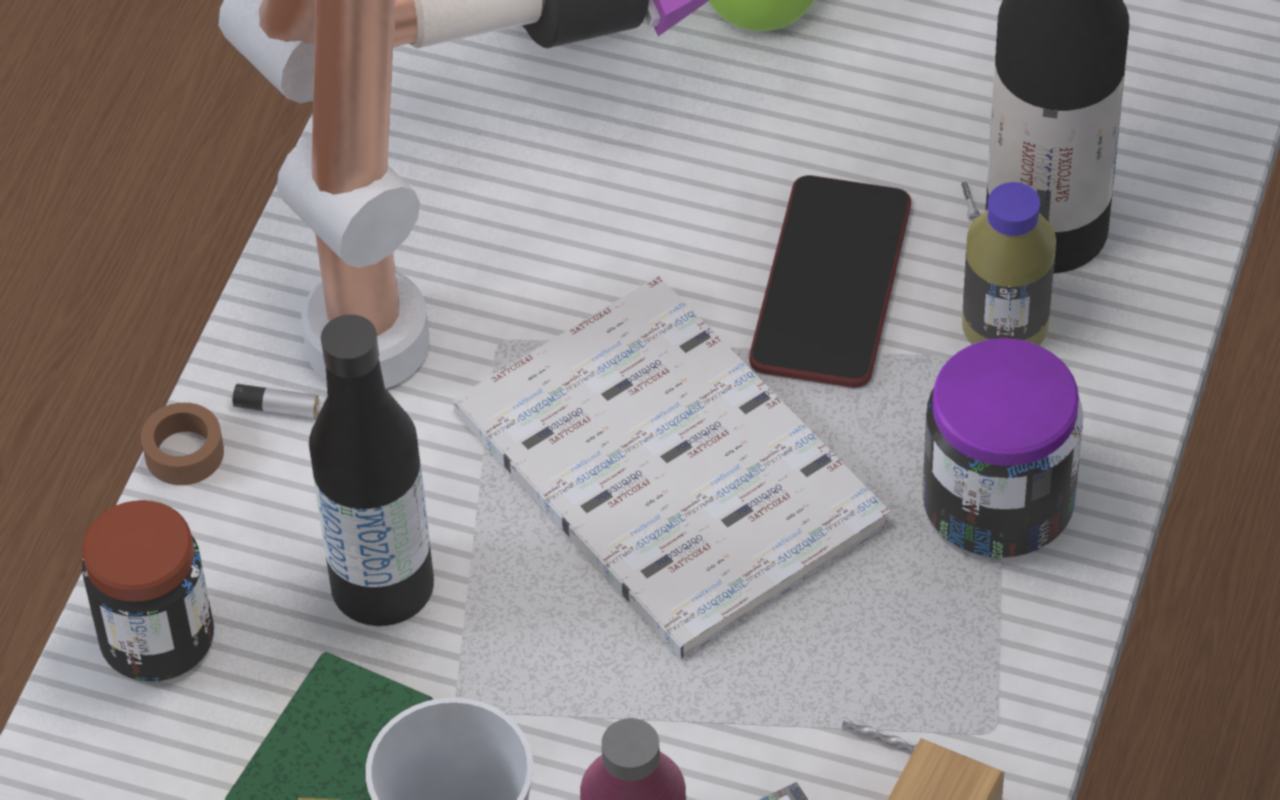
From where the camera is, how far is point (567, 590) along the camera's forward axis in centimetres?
233.6

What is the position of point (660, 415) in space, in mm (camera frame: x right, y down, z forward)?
(12, 9, 2393)

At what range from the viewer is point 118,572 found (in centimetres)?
223.6

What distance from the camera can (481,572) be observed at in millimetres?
2345

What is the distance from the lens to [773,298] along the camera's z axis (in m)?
2.45

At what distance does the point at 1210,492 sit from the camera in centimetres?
320.8

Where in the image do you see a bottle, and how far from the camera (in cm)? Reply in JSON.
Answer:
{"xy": [1009, 268], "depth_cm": 236.5}

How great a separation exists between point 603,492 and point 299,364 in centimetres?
21.4

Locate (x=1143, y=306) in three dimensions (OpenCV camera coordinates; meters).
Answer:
(0.304, -0.056, 2.451)

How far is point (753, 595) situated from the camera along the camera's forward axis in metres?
2.31

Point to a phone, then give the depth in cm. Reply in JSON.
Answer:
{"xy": [830, 281], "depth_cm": 245.8}

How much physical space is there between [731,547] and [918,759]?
19.9 centimetres

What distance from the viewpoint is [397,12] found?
2.34 meters

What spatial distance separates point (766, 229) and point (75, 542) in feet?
2.99

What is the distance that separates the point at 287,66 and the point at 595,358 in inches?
10.46

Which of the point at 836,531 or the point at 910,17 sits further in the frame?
the point at 910,17

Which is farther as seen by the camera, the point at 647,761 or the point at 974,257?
the point at 974,257

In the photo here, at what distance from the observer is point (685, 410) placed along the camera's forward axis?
239.5 centimetres

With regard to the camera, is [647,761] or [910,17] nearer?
[647,761]
